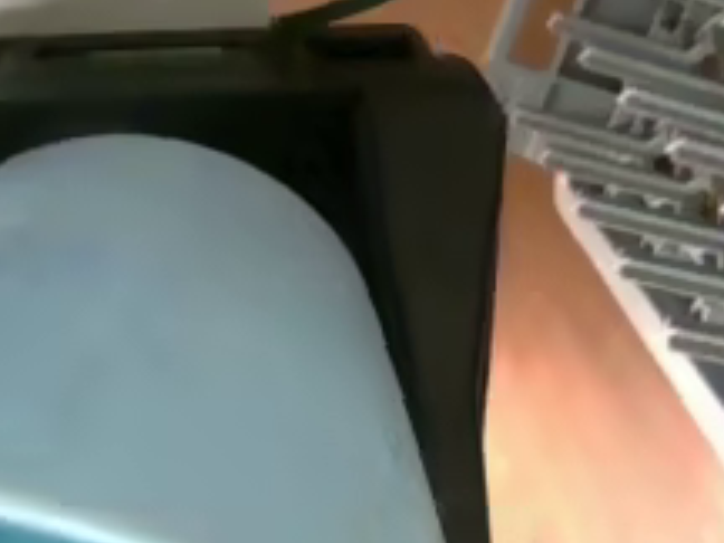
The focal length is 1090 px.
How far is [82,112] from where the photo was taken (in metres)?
0.14

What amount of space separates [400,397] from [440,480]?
1.0 cm

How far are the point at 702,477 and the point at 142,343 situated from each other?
0.46m

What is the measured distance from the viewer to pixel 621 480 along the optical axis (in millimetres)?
573

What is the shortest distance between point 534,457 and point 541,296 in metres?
0.11

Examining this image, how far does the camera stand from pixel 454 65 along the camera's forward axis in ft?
0.49

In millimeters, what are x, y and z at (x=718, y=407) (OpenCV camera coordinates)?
(151, 57, 448)

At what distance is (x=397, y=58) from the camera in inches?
6.39

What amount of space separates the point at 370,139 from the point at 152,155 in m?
0.03

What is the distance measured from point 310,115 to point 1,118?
0.127 feet

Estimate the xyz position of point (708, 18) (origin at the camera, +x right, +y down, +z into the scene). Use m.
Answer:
(0.179, -0.130, 0.542)

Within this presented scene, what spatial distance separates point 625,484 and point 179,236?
0.50 m

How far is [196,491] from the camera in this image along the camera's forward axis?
0.07m

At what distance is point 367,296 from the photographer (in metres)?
0.13

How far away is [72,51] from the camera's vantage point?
0.16 m

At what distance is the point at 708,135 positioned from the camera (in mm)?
466

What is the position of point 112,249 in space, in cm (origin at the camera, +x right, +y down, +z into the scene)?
(-2.1, -0.2, 9.8)

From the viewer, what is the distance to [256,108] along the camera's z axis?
14.4cm
